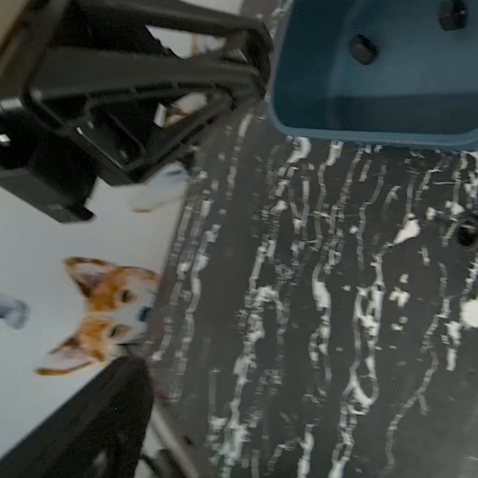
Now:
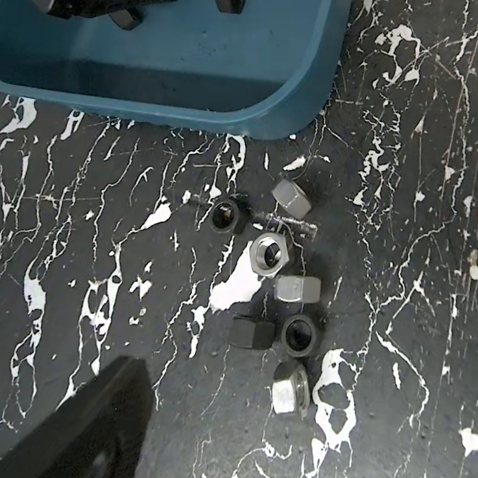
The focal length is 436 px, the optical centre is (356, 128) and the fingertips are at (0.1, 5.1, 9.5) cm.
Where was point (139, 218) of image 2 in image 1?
[392, 233]
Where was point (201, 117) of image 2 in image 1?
[437, 140]
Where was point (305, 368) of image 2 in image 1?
out of view
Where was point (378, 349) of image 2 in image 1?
out of view
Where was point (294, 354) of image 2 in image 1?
out of view
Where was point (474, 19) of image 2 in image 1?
out of view
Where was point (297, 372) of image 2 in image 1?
out of view
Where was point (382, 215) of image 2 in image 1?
out of view
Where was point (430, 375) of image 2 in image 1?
out of view
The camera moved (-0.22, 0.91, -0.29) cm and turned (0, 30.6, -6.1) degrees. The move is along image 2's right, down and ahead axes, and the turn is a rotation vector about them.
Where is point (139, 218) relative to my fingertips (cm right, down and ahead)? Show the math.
In image 1: (392, 233)
Lens distortion: small, but non-square pixels can throw off triangulation
Depth ≈ 29.5 cm
Right of the camera ≈ -14.7 cm
Down from the camera ≈ 5.7 cm
Offset = (right, down, depth) - fingertips = (-14.7, 5.7, 29.5) - (0.1, 5.1, 9.5) = (-14.8, 0.6, 20.0) cm
Between the fingers? no
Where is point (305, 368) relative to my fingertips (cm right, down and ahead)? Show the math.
In image 1: out of view, so can't triangulate
Depth ≈ 24.1 cm
Right of the camera ≈ -2.8 cm
Down from the camera ≈ 12.3 cm
Offset = (right, down, depth) - fingertips = (-2.8, 12.3, 24.1) - (0.1, 5.1, 9.5) = (-2.9, 7.2, 14.6) cm
Between the fingers? no
